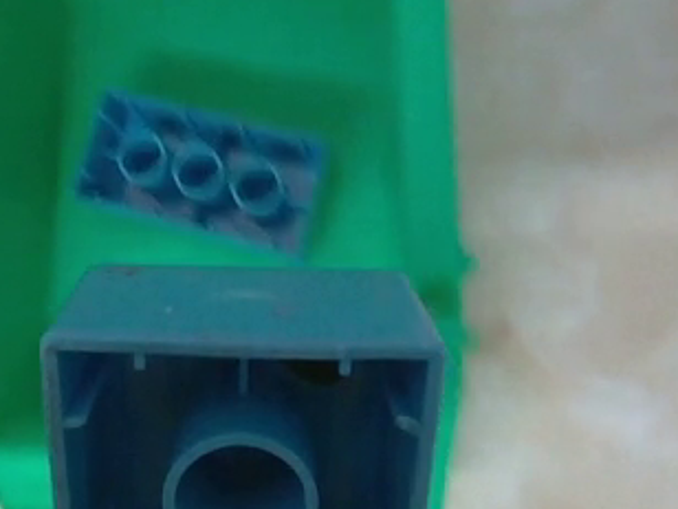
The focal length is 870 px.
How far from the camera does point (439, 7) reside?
168mm

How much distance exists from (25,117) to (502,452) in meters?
0.154

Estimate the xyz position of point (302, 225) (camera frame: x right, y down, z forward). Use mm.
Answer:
(-9, -7, 219)

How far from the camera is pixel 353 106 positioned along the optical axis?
24.4cm

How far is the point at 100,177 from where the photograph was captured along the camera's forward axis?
0.227m

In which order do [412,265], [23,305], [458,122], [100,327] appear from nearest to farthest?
1. [100,327]
2. [412,265]
3. [23,305]
4. [458,122]

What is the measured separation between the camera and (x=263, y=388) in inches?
2.92

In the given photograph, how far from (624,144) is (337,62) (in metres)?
0.080

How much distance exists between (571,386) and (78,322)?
0.186 m

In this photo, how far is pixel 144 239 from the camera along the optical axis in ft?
0.792

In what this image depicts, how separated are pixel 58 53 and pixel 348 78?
0.085 metres

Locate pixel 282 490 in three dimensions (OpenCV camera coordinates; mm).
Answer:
(-5, 21, 76)

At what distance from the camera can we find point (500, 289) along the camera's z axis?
23.6 cm

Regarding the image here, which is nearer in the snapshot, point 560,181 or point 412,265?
point 412,265

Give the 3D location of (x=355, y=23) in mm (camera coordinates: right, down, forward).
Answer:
(4, -66, 248)

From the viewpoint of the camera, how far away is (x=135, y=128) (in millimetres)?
227

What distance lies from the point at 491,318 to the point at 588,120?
0.194 ft

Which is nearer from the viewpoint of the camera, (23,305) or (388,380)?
(388,380)

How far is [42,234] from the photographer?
0.236m

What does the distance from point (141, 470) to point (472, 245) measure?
17.1 cm

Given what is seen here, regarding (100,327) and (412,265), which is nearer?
(100,327)

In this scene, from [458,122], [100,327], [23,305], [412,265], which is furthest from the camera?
[458,122]

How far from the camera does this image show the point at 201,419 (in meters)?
0.071
